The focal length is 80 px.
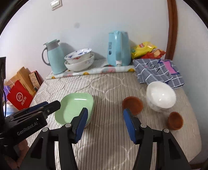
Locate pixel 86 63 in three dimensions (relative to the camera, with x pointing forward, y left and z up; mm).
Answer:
(425, 97, 113)

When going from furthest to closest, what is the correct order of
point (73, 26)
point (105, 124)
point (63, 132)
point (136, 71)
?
point (73, 26)
point (136, 71)
point (105, 124)
point (63, 132)

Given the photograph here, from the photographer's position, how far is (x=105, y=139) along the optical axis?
0.672 ft

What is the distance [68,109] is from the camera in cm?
29.0

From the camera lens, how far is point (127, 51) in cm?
40.7

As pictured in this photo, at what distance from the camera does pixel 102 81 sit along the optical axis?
394mm

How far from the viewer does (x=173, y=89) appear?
294mm

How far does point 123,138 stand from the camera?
7.80 inches

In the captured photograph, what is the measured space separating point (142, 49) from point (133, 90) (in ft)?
0.919

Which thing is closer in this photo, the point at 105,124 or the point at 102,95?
the point at 105,124

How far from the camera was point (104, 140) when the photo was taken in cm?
20.3

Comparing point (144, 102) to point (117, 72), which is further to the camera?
point (117, 72)

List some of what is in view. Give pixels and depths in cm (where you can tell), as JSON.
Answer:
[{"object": "white bowl", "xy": [160, 96], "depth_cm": 25.9}, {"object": "larger brown bowl", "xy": [132, 105], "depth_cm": 26.5}, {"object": "checked cloth", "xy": [158, 71], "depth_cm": 33.7}, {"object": "small brown bowl", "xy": [174, 120]}]

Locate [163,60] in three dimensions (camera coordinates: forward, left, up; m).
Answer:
(0.357, -0.336, 0.143)

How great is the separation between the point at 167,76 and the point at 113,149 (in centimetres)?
39.1

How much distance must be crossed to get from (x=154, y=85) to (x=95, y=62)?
1.335ft

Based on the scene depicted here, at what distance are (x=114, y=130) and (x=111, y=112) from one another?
67mm

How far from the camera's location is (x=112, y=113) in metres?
0.268
